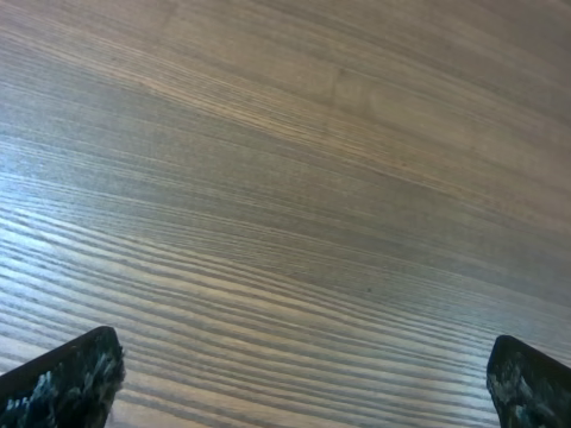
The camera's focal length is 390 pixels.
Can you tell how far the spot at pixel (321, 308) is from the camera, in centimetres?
30.7 centimetres
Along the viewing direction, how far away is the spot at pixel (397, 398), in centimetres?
30.1 centimetres
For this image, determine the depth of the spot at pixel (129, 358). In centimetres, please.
26.3 centimetres
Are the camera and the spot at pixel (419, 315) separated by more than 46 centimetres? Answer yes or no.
no
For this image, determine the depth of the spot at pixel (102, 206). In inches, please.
11.3 inches
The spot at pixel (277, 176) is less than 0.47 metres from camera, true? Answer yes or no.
yes
